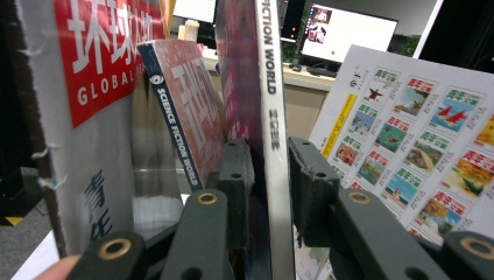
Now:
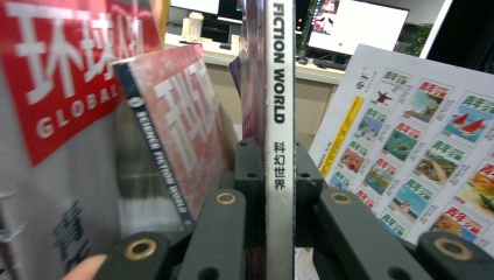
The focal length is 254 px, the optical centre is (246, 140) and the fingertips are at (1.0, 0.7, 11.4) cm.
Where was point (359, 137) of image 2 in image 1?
[353, 131]
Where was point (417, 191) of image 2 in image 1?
[407, 180]
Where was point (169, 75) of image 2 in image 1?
[181, 61]
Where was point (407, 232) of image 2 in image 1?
[398, 218]
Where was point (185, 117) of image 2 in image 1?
[195, 100]
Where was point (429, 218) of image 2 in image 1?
[418, 204]
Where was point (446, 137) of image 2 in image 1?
[433, 128]
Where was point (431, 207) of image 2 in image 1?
[420, 193]
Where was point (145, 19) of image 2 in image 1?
[153, 16]
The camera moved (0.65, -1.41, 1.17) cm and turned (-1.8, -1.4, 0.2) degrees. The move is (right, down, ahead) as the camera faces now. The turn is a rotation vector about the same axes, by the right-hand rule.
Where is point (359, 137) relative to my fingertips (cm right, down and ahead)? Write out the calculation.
In image 1: (353, 131)
Lens distortion: small, but the shift is too small to rely on once the turn is undone
Depth ~ 24.8 cm
Right of the camera = (x - centre x) * depth / focal length = (359 - 246) * 24.8 / 254 = 11.0 cm
Down from the camera = (y - centre y) * depth / focal length = (137 - 140) * 24.8 / 254 = -0.3 cm
From the fingertips = (right, down, depth) - fingertips = (11.0, -0.3, 24.8) - (1.0, 0.7, 11.4) = (10.0, -1.0, 13.4) cm
Would the fingertips close on that exact spot? no
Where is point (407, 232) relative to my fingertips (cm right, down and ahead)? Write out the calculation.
In image 1: (398, 218)
Lens distortion: small
With the camera's turn undone = (398, 218) rotated by (1.8, 1.4, -0.2) degrees = (405, 210)
Disparity in y = 210 - 232 = -22 px
Pixels from centre = 210 - 140 = 70 px
Depth = (focal length * move down - pixels from centre * move ahead) / disparity = (254 * (-1.41) - 70 * 1.17) / (-22) = (-358.14 - 81.9) / (-22) = -440.04 / (-22) = 20.0 cm
Right of the camera ~ 12.8 cm
Down from the camera ~ 7.4 cm
From the fingertips = (right, down, depth) - fingertips = (12.8, 7.4, 20.0) - (1.0, 0.7, 11.4) = (11.8, 6.7, 8.6) cm
Would the fingertips close on that exact spot? no
